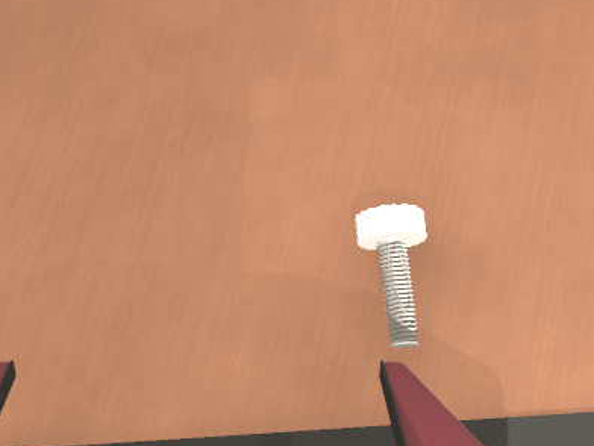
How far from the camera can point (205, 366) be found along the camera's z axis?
216mm

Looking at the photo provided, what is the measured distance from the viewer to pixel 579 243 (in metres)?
0.20

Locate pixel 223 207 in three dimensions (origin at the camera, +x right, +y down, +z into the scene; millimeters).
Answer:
(-24, -5, 229)

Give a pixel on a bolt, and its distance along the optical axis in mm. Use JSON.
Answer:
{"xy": [393, 241], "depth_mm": 201}

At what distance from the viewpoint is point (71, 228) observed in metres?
0.24

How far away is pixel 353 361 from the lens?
8.16 inches

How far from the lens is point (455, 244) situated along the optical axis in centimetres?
21.1

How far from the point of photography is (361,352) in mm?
208

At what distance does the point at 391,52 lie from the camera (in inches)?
9.13

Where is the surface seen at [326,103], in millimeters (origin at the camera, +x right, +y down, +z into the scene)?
(9, -38, 232)

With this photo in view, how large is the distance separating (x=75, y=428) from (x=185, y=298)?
0.05 meters

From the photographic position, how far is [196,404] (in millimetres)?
213
